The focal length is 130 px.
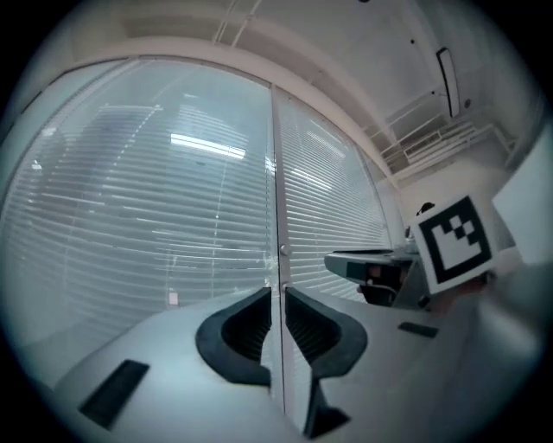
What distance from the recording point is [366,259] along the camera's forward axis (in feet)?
0.381

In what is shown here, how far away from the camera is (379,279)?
10.1cm
